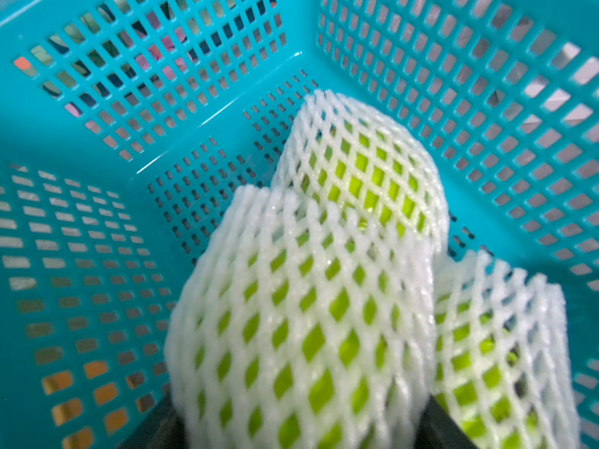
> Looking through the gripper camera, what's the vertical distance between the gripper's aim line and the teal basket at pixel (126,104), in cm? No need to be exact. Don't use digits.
eight centimetres up
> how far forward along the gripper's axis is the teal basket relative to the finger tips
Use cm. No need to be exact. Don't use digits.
thirteen centimetres
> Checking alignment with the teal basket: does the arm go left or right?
left
